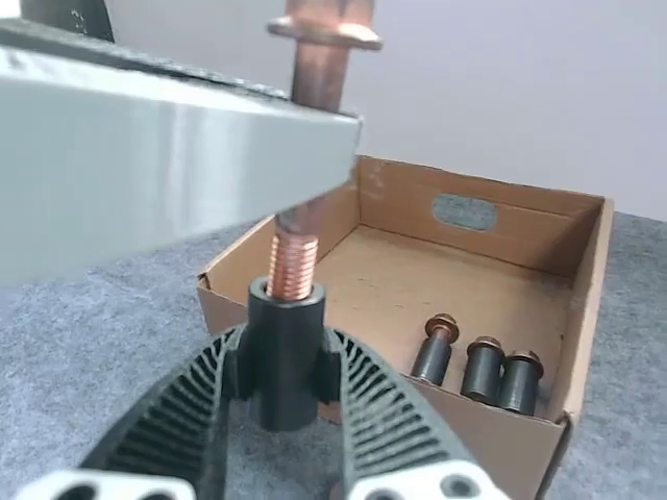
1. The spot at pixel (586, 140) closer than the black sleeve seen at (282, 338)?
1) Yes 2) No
2
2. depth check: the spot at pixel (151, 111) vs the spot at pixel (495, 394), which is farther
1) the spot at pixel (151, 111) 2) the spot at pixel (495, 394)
2
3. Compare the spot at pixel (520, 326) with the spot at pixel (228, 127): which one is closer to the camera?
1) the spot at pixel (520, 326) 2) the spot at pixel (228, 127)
2
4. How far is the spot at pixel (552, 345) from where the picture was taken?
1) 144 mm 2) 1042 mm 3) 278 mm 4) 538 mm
3
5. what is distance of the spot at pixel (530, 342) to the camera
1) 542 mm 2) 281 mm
2
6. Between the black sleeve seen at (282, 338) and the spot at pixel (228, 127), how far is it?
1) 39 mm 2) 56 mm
2
